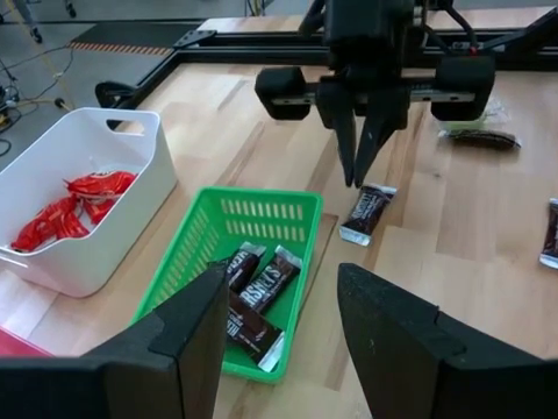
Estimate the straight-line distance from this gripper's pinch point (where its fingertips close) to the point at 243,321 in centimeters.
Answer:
18.1

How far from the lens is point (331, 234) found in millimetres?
353

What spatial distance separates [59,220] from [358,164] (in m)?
0.314

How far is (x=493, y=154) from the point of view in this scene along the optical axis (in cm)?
39.3

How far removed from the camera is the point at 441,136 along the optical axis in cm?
42.2

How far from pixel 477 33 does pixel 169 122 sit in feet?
1.433

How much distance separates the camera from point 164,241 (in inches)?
14.81

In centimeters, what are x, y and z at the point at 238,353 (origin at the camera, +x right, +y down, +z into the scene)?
(-3.1, 10.9, 28.2)

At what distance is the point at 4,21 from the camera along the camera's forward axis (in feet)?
13.739

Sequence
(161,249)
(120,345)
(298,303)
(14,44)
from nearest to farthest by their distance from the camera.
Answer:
(120,345)
(298,303)
(161,249)
(14,44)

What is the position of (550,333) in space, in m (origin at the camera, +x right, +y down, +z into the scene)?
(0.184, 0.085, 0.269)

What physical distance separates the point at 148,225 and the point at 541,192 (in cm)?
37.8

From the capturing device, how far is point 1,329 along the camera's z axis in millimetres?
250

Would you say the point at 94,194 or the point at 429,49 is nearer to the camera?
the point at 94,194

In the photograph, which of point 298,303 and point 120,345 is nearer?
point 120,345

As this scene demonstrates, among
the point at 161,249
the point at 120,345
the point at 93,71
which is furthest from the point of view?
the point at 93,71

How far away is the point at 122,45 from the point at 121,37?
19.9 centimetres

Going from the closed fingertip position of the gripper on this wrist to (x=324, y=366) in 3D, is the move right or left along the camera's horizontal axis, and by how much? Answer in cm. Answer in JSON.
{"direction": "right", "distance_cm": 3.1}

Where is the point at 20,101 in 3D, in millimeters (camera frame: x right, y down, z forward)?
(-2026, -843, 2780)

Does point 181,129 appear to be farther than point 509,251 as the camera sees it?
Yes

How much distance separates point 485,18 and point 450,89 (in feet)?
1.229

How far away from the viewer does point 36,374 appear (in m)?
0.033

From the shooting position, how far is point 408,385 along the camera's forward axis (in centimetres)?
6.9

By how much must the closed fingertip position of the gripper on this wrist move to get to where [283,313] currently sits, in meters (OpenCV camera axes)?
(0.001, 0.063, 0.191)

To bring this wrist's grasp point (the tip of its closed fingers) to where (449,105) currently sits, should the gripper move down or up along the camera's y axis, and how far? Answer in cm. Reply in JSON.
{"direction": "up", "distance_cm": 10.7}

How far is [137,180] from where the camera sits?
0.360 meters

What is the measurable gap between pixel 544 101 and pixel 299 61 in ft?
1.043
